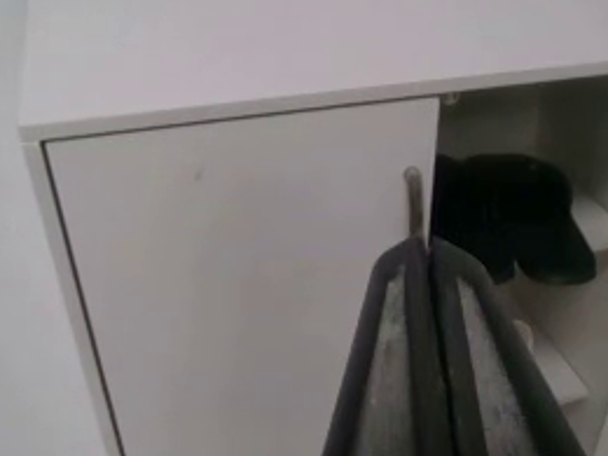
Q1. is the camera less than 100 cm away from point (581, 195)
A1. Yes

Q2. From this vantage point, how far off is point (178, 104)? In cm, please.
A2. The depth is 41 cm.

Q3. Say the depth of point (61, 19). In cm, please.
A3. Its depth is about 53 cm.

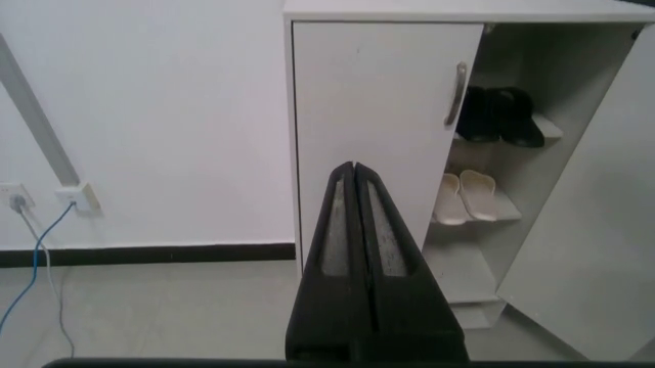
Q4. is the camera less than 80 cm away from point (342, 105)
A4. Yes

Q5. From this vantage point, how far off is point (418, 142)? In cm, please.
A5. The depth is 47 cm.

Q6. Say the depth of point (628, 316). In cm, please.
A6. Its depth is about 55 cm.

